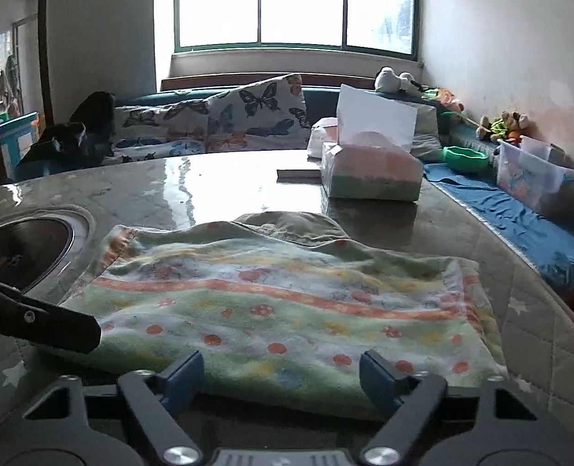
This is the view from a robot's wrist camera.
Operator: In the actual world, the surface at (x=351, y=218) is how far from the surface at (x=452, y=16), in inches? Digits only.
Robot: 101.7
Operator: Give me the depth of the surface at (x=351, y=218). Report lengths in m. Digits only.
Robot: 0.377
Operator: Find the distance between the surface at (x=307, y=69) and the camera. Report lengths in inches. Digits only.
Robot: 98.7
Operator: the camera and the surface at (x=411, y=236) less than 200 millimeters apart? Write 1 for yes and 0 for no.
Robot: 0
